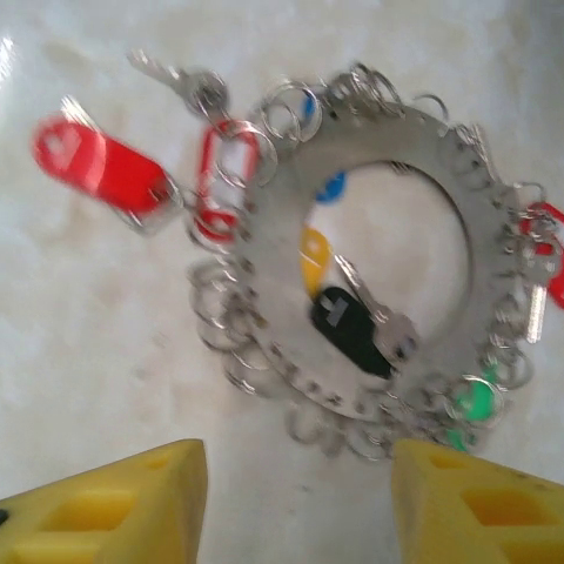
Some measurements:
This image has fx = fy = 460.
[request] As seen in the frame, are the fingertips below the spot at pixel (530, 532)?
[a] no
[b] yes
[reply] a
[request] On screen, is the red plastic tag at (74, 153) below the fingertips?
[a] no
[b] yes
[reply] a
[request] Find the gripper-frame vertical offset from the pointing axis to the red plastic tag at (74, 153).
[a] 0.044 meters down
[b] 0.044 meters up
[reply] b
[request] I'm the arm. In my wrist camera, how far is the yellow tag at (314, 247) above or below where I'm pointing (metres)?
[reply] 0.003 meters up.
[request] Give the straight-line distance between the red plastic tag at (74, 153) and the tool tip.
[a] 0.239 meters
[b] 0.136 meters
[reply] b
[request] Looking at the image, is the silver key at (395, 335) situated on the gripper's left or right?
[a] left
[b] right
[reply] b
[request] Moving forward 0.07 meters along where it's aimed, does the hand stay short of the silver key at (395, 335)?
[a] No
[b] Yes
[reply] b
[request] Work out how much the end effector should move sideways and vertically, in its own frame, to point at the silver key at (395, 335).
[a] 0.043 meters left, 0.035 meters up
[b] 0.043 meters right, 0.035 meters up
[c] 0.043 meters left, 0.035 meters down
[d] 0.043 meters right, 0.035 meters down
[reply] d
